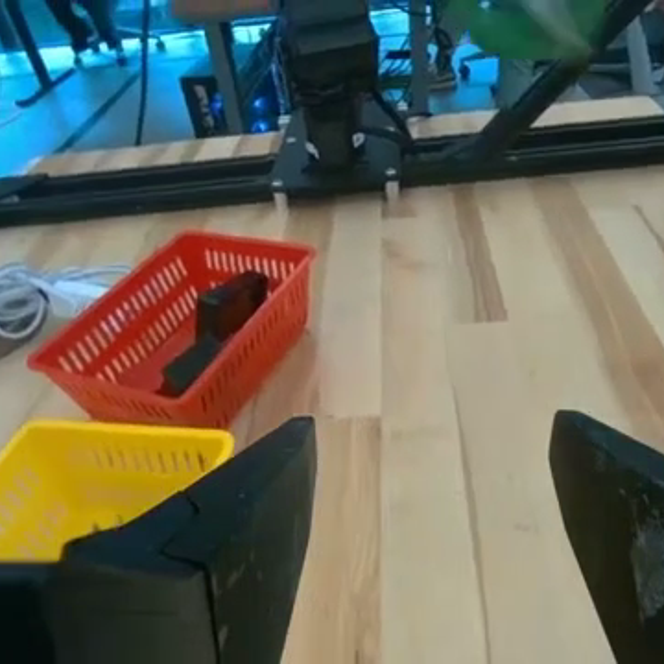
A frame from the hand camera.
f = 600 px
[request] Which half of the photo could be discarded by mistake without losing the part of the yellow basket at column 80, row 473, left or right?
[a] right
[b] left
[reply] a
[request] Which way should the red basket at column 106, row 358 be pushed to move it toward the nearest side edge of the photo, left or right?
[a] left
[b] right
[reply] a
